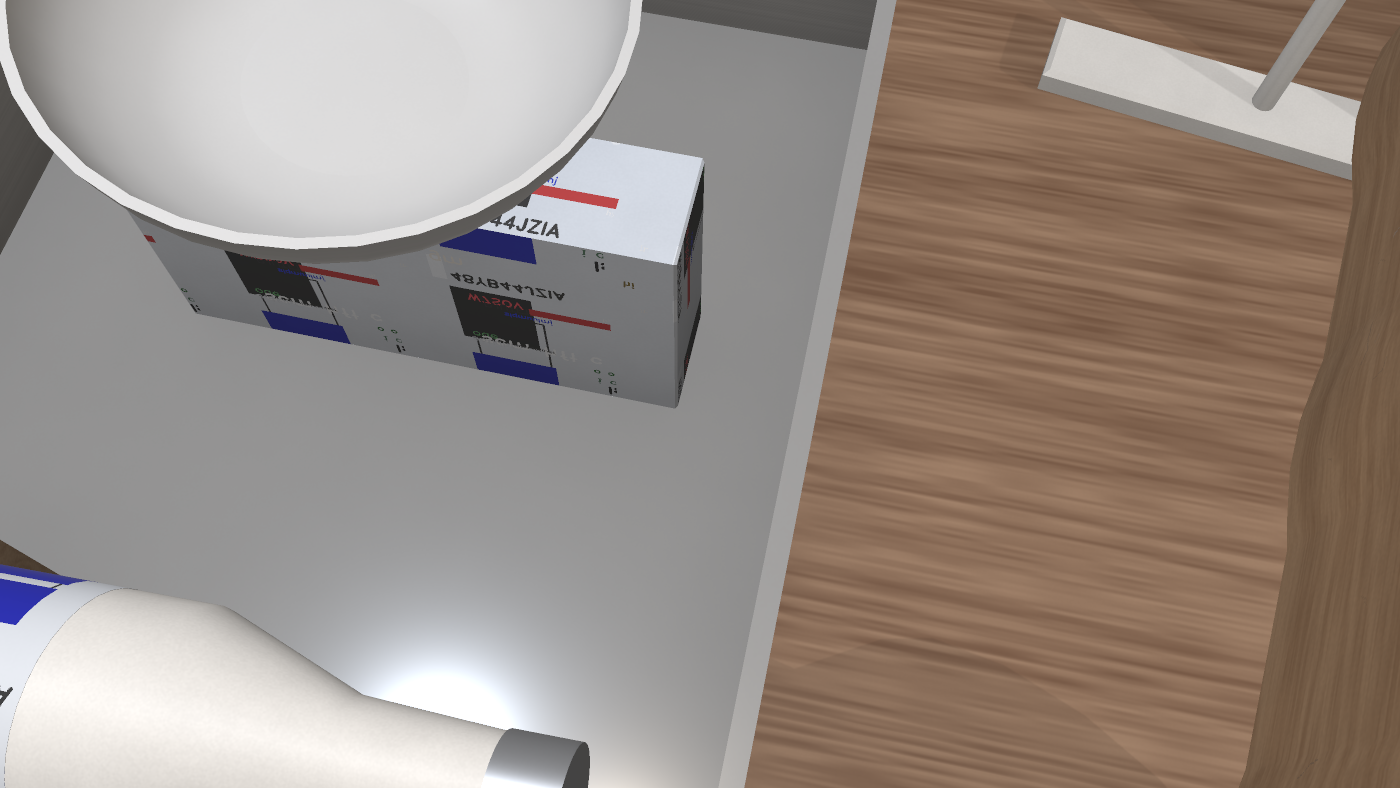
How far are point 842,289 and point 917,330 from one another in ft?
0.10

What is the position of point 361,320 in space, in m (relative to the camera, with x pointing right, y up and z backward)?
(-0.112, 0.024, -0.405)

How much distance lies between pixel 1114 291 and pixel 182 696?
32.8 cm

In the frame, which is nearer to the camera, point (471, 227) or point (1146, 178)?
point (471, 227)

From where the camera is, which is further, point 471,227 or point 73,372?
point 73,372

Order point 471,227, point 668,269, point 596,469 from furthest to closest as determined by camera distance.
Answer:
point 596,469 > point 668,269 > point 471,227

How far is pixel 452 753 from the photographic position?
0.869 feet

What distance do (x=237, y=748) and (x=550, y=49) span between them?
20.7 centimetres

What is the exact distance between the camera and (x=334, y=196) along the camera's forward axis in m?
0.34

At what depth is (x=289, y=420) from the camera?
41.3 cm

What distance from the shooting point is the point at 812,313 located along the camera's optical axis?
43.0 centimetres

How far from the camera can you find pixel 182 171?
1.079 feet

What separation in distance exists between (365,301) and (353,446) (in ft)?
0.17

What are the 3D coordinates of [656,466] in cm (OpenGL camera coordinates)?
(-1.4, -2.4, -40.6)

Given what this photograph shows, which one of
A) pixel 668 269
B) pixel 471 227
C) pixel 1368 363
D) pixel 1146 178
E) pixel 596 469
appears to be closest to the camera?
pixel 1368 363

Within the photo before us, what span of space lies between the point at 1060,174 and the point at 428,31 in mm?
236

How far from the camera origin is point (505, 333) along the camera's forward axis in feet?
1.29

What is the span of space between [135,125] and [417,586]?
6.25 inches

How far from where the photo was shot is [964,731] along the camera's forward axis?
0.37 m

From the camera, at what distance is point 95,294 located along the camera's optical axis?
0.43 meters

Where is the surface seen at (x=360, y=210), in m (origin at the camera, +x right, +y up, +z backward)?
(-0.093, 0.050, -0.337)

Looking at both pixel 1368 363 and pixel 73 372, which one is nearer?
pixel 1368 363

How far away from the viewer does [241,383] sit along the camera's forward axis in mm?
419
